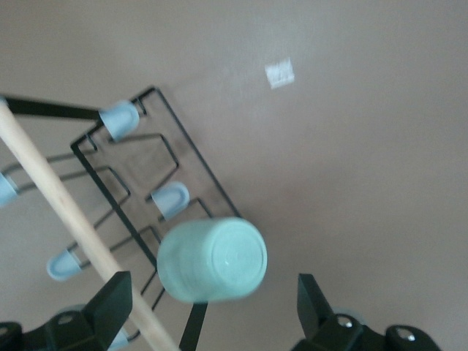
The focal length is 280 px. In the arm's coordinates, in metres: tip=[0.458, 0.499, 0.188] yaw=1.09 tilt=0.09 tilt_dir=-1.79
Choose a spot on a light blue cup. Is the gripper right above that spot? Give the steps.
Light blue cup: at (212, 259)
Where the gripper would land: (226, 247)
Error right in the picture: about -0.009 m
Error up in the picture: about -0.008 m
Picture right, in the arm's axes = (cos(yaw), sin(yaw)) = (cos(1.09), sin(1.09)) = (0.462, 0.887)
Picture up, in the arm's axes = (-sin(yaw), cos(yaw)) = (-0.887, 0.462)
Move = error right * picture right + error up * picture up = -0.009 * (0.462, 0.887) + (-0.008) * (-0.887, 0.462) = (0.003, -0.012) m
Goal = tip + move = (0.458, 0.499) + (0.003, -0.012) = (0.461, 0.487) m
Distance to move = sqrt(0.003^2 + (-0.012)^2) = 0.012 m
Lined up (within 0.02 m)? 0.012 < 0.02, so yes
